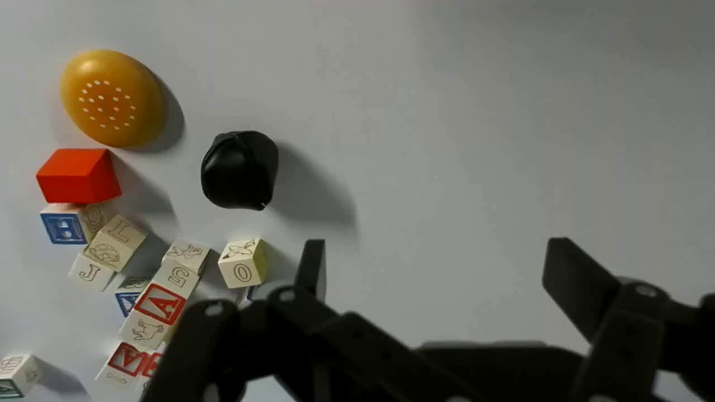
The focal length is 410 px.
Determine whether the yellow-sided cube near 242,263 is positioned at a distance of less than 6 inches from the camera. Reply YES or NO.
NO
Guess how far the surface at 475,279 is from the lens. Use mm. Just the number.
394
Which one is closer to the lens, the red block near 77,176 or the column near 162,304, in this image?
red block
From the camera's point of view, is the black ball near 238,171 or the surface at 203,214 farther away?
surface at 203,214
